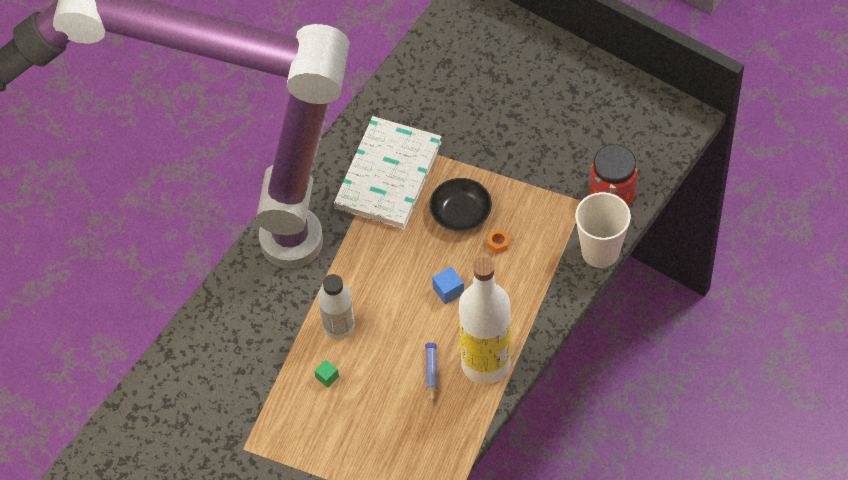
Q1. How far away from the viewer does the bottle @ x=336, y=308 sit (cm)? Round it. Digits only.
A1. 346

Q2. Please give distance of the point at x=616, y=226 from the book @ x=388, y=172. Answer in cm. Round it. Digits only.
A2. 38

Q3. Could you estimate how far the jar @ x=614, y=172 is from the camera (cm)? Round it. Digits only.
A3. 357

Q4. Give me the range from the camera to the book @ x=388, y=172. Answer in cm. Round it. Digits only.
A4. 367

